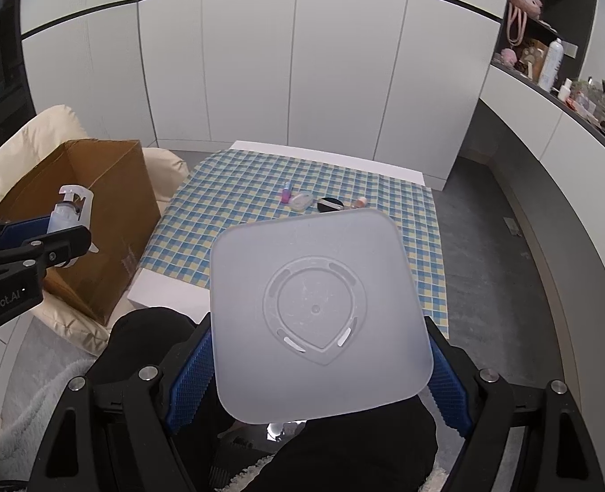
distance between the spot at pixel (252, 140) and the frosted square plastic box located at (315, 315) - 151.7 cm
lens-to-frosted square plastic box located at (315, 315) distance - 9.7 cm
measured distance the spot at pixel (294, 49) to the spot at pixel (367, 391) - 133.8 cm
sensor-to-spot at pixel (252, 140) distance - 145.1 cm
the spot at pixel (331, 302)–the spot at pixel (209, 192) distance - 56.2 cm
